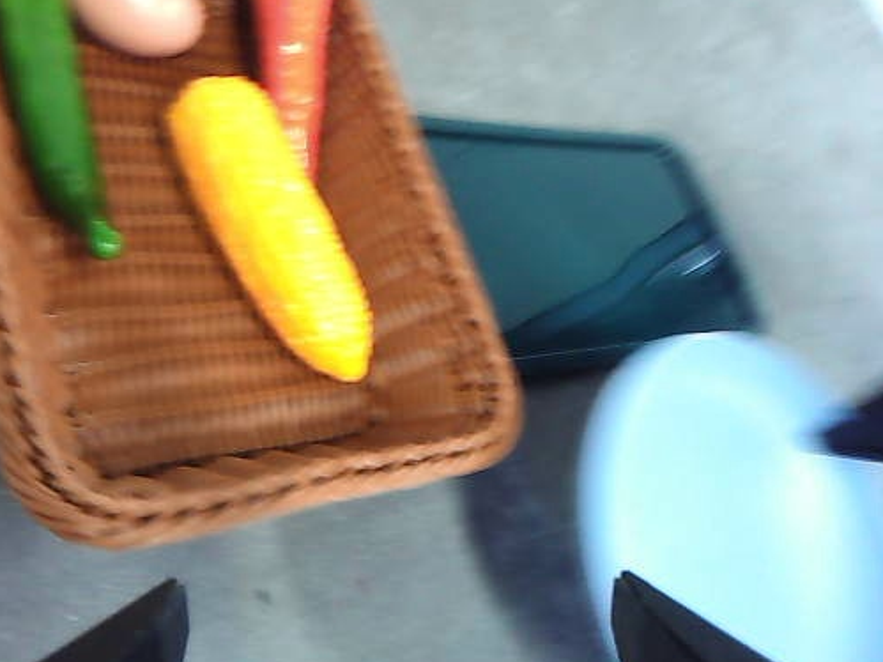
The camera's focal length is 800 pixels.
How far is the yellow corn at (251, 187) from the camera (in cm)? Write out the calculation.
True size ≈ 13.8 cm
Edge pixels: (196, 79), (351, 380)
Size in the image = √((351 - 196)² + (380 - 79)²) = 339 px
Distance = focal length × true size / size in the image = 800 × 13.8 / 339 = 32.6 cm
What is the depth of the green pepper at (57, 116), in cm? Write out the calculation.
True size ≈ 2.6 cm
Edge pixels: (20, 125), (87, 110)
Size in the image = √((87 - 20)² + (125 - 110)²) = 69 px
Distance = focal length × true size / size in the image = 800 × 2.6 / 69 = 30.1 cm
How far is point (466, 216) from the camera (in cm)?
45.4
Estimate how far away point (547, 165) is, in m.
0.510
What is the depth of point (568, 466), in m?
0.418
